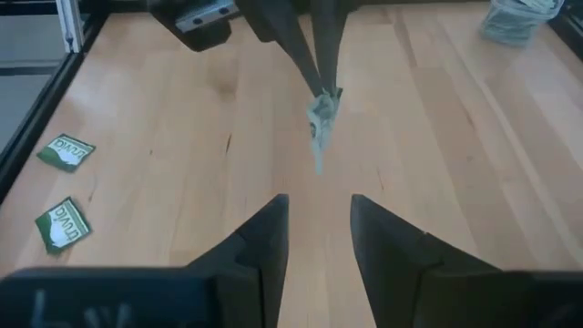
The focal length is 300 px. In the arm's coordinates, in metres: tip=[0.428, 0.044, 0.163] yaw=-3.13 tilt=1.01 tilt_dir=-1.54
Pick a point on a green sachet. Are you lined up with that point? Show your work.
Green sachet: pixel (64, 154)
Going straight down, the gripper lands at: (308, 309)
Offset right in the image ≈ -0.274 m
Offset up in the image ≈ 0.157 m
Image right, in the arm's axes = (cos(yaw), sin(yaw)) = (cos(-3.13), sin(-3.13)) = (-1.000, -0.012)
Image up, in the arm's axes = (-sin(yaw), cos(yaw)) = (0.012, -1.000)
Move = offset right × image right + offset up × image up = -0.274 × (-1.000, -0.012) + 0.157 × (0.012, -1.000) = (0.276, -0.154) m
New position = tip + move = (0.428, 0.044) + (0.276, -0.154) = (0.704, -0.110) m
Distance to move = √(0.276² + (-0.154)²) = 0.316 m
Lined up (within 0.02 m)? 0.316 ≥ 0.02, so no
